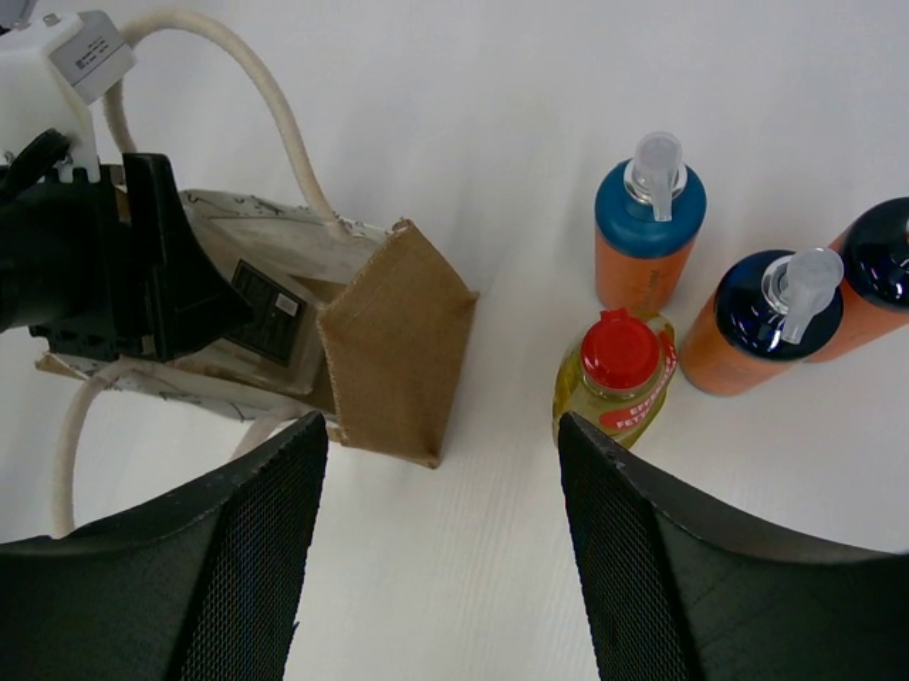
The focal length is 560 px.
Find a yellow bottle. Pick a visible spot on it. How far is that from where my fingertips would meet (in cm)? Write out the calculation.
Where the fingertips would meet: pixel (440, 421), depth ≈ 14.9 cm
Yellow bottle: pixel (617, 369), depth ≈ 20.6 cm
Forward = object depth − fingertip depth = 20.6 − 14.9 = 5.7 cm
Right of the fingertips ≈ 6.4 cm
Down from the fingertips ≈ -1.1 cm
Straight-line distance = √(forward² + right² + down²) = √(5.7² + 6.4² + (-1.1)²) = 8.6 cm
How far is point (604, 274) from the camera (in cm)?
34.7
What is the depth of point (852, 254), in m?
0.260
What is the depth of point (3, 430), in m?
0.528
